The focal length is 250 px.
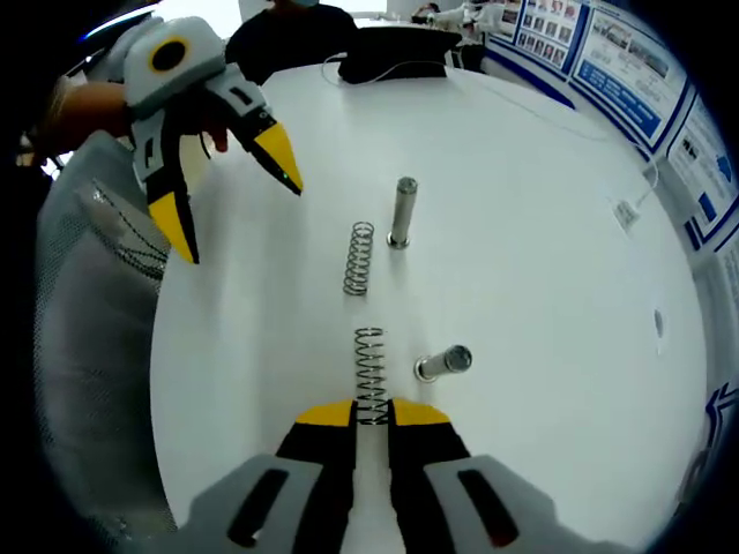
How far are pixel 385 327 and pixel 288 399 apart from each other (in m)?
0.08

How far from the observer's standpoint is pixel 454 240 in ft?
0.60

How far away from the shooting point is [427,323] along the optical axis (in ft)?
0.51

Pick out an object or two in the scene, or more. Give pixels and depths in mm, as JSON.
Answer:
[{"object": "coil", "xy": [371, 375], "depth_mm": 143}]

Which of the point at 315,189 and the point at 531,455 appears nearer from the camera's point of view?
the point at 531,455

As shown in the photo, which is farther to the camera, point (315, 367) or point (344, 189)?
point (344, 189)

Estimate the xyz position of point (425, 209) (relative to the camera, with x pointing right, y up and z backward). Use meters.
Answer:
(0.044, 0.064, -0.196)

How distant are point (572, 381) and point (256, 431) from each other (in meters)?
0.24

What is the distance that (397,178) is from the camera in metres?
0.21

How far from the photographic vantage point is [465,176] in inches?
8.58

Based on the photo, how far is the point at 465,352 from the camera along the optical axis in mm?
92

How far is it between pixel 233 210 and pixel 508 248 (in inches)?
9.84

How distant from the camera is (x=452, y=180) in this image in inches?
8.42

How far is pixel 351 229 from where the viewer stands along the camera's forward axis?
186 millimetres

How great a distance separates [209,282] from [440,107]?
375 millimetres

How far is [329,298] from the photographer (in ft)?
0.53

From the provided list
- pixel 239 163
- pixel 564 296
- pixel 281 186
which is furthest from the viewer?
pixel 239 163

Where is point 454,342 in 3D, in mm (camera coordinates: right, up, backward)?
(53, -38, -152)
